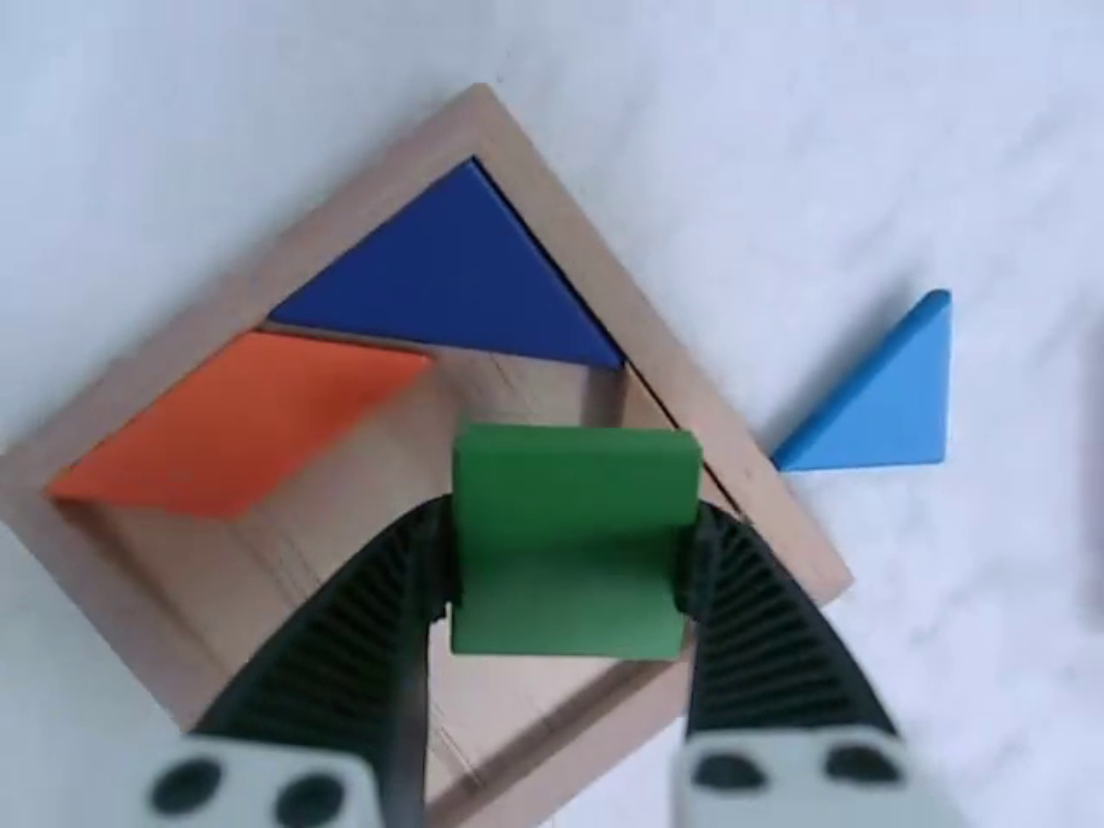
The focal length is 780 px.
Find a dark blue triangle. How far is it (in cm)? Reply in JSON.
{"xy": [452, 278], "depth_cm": 14.7}
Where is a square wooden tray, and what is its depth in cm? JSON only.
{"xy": [121, 568], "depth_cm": 14.9}
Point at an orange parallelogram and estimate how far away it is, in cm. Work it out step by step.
Location: (233, 423)
Edges: (197, 369), (282, 482)
Size in pixels = √((282 - 197)² + (482 - 369)²) = 141 px
Real size ≈ 2.6 cm
Distance = focal length × real size / size in pixels = 780 × 2.6 / 141 = 14.4 cm
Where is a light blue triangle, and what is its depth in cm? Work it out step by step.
Location: (880, 397)
Edges: (852, 367), (944, 460)
Size in pixels = √((944 - 852)² + (460 - 367)²) = 131 px
Real size ≈ 2.7 cm
Distance = focal length × real size / size in pixels = 780 × 2.7 / 131 = 16.1 cm
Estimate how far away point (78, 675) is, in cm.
15.8
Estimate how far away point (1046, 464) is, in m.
0.174
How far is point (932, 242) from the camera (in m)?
0.169
